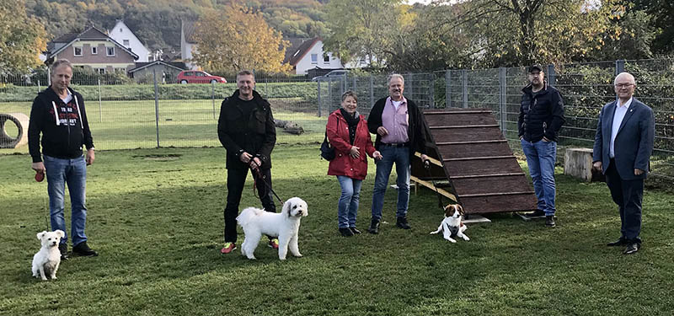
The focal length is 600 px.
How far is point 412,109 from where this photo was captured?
21.9 ft

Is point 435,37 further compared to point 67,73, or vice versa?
point 435,37

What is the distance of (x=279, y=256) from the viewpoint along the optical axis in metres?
5.79

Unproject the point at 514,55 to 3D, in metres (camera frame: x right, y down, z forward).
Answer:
(5.04, -2.92, 17.00)

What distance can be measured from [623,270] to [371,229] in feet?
8.76

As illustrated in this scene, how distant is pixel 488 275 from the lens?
5145 mm

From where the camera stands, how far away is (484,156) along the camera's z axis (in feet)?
26.1

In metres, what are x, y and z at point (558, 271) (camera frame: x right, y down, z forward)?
(1.92, 0.99, 5.19)

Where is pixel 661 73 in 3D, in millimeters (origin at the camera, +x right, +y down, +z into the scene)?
(5019, -1302, 9242)

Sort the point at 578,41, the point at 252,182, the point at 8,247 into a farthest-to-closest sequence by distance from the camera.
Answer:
the point at 578,41, the point at 252,182, the point at 8,247

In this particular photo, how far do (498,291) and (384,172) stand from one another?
2306 mm

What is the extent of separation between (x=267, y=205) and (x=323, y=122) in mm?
15623

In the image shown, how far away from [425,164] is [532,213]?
1640mm

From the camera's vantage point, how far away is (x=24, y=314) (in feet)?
14.6

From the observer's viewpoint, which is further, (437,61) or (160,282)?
(437,61)

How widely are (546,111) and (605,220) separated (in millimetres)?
1475

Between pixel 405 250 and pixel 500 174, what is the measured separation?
2284 millimetres

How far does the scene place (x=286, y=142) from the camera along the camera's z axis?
57.3 feet

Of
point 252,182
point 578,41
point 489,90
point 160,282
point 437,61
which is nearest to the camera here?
point 160,282

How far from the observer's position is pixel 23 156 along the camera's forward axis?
593 inches

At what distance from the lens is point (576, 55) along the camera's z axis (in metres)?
18.4

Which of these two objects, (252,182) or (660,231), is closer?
(660,231)

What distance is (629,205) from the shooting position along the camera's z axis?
568 centimetres
